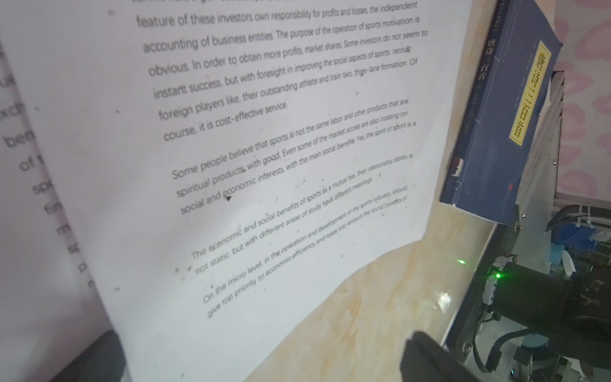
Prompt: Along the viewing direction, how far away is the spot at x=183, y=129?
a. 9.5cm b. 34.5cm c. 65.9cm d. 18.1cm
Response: a.

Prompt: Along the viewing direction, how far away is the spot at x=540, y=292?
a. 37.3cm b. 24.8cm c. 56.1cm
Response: a.

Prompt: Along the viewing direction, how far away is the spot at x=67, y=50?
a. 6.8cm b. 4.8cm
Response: a.

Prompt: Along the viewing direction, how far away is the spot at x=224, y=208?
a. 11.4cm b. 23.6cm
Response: a.

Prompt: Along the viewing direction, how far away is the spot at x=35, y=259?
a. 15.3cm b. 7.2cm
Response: b.

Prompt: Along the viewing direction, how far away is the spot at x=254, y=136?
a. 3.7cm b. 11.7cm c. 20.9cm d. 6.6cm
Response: b.

